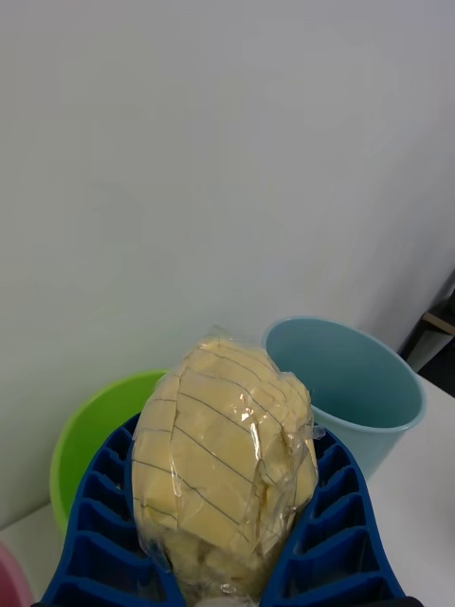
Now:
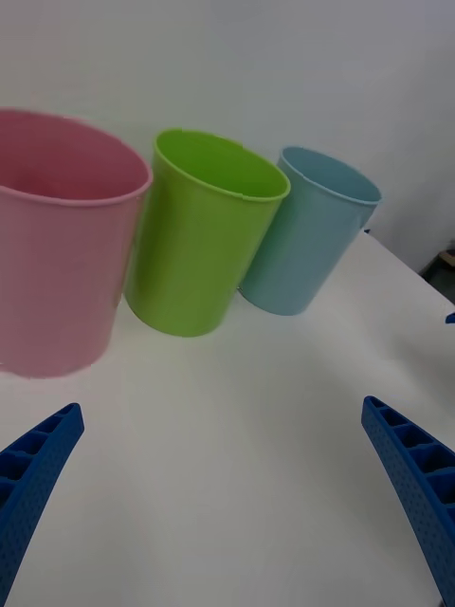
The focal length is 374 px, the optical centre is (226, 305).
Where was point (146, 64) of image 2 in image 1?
[29, 291]
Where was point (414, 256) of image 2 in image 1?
[400, 331]
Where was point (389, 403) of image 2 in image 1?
out of view
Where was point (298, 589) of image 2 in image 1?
out of view
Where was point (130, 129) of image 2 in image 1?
[25, 375]
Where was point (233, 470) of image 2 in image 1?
out of view
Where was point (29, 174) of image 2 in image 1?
out of view
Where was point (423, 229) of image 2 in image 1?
[406, 306]
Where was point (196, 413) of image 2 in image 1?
out of view
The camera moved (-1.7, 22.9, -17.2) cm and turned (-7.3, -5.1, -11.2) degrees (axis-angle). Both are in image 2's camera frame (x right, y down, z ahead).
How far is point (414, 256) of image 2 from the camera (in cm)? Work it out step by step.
Match in image 1: (400, 331)
Lens distortion: small
Corrected for the turn = (400, 331) rotated by (7.3, 5.1, 11.2) degrees = (437, 322)
Disparity in y = 322 - 256 = 66 px
Pixels from centre = 322 - 305 = 17 px
Depth = (focal length * move down - pixels from centre * move ahead) / disparity = (374 * 22.9 - 17 * (-17.2)) / 66 = (8564.6 - (-292.4)) / 66 = 8857 / 66 = 134.2 cm
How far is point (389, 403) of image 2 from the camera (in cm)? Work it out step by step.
Match in image 1: out of view, so can't triangulate
Depth by eye ≈ 53.3 cm
